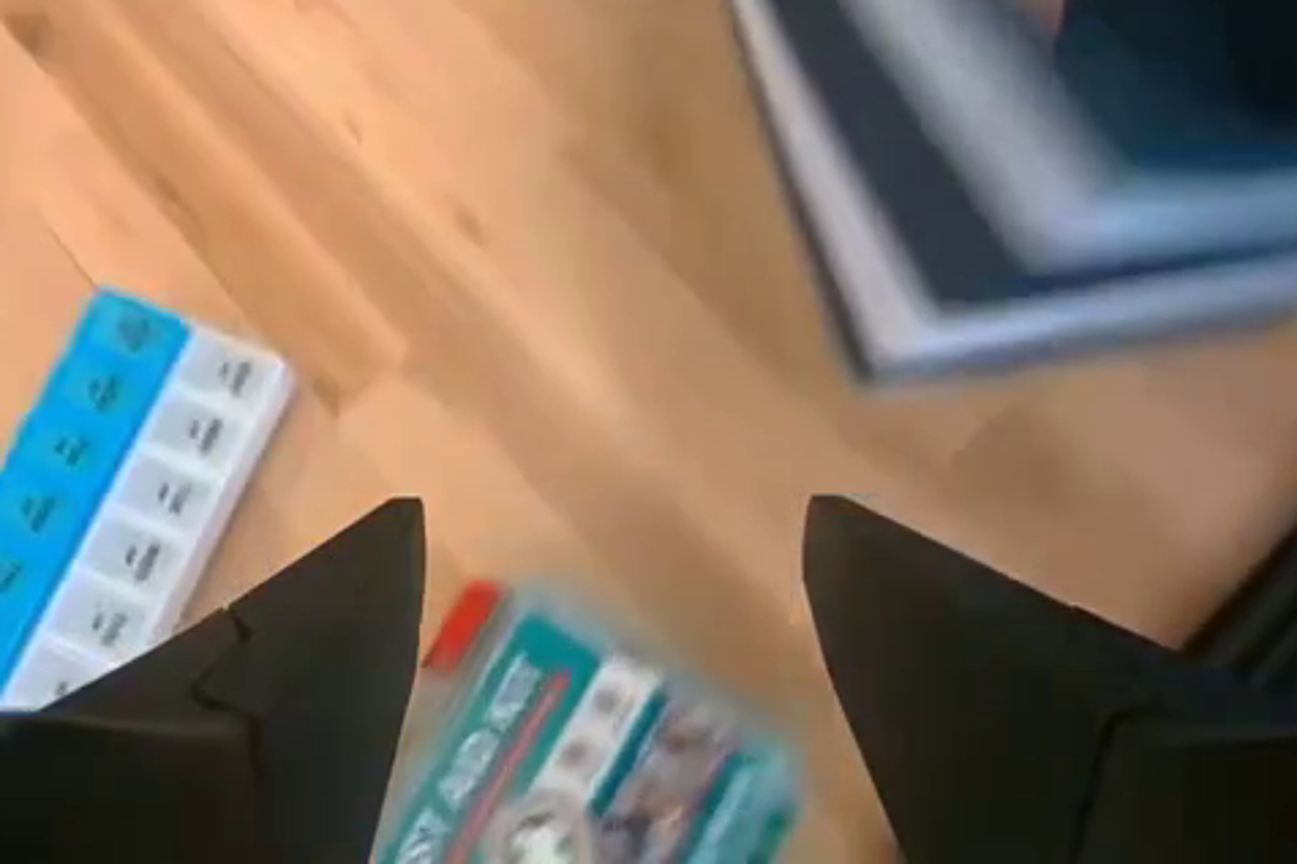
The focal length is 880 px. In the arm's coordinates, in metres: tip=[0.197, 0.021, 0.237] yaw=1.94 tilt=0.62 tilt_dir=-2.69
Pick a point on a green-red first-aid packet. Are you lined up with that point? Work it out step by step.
Green-red first-aid packet: pixel (592, 764)
Spot straight below the gripper: (594, 587)
Offset right in the picture ~ -0.002 m
Offset up in the picture ~ -0.059 m
Picture right, in the arm's axes = (cos(yaw), sin(yaw)) = (cos(1.94), sin(1.94)) = (-0.361, 0.933)
Picture up, in the arm's axes = (-sin(yaw), cos(yaw)) = (-0.933, -0.361)
Move = offset right * picture right + offset up * picture up = -0.002 * (-0.361, 0.933) + (-0.059) * (-0.933, -0.361) = (0.056, 0.019) m
Goal = tip + move = (0.197, 0.021) + (0.056, 0.019) = (0.253, 0.040) m
Distance to move = sqrt(0.056**2 + 0.019**2) = 0.059 m
Lined up (within 0.02 m)? 0.059 >= 0.02, so no
